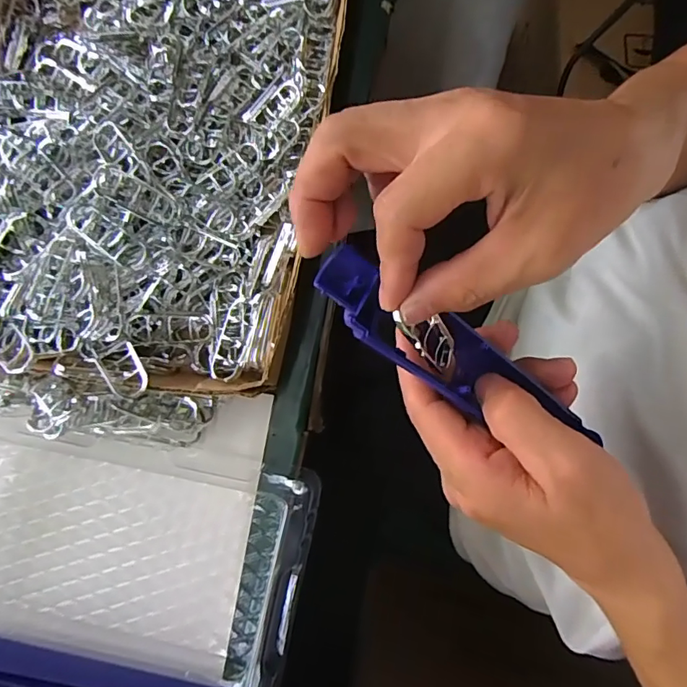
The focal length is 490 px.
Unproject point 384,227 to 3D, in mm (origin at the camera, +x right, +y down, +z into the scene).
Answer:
(17, -46, 189)

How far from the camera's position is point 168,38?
14.06 inches

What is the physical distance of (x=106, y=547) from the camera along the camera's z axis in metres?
0.332

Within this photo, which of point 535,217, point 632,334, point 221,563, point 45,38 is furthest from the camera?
point 45,38

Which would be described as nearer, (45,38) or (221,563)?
(221,563)

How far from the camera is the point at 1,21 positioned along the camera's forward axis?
0.370 meters

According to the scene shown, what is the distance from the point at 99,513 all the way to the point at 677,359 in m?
0.366

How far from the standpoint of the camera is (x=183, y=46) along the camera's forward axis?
0.354 meters

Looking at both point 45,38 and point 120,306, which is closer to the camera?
point 120,306

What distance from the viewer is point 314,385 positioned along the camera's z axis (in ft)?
1.144

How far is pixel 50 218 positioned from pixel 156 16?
17.6 centimetres

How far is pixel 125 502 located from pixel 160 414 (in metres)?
0.062

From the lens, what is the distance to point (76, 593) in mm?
329

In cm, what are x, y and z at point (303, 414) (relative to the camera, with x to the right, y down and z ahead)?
(-2.5, 4.6, 34.2)

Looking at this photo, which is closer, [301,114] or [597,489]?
[597,489]

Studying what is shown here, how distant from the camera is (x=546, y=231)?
0.181m

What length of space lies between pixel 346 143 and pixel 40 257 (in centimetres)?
22.5

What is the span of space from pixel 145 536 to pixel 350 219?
244mm

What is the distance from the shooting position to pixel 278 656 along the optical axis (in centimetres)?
30.9

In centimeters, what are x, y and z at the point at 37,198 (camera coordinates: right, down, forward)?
(-19.6, -9.5, 32.6)

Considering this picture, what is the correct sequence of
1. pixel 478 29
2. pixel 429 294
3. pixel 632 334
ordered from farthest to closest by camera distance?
pixel 478 29, pixel 632 334, pixel 429 294

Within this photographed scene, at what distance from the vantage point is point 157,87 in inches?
13.61

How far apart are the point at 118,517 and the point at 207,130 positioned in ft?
0.871
